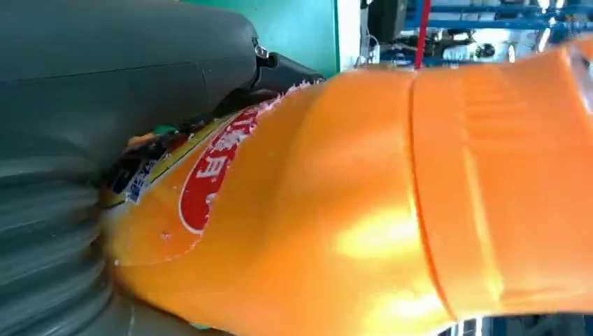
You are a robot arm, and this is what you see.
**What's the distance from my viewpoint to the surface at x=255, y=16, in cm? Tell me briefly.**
Close to 48.1 cm.

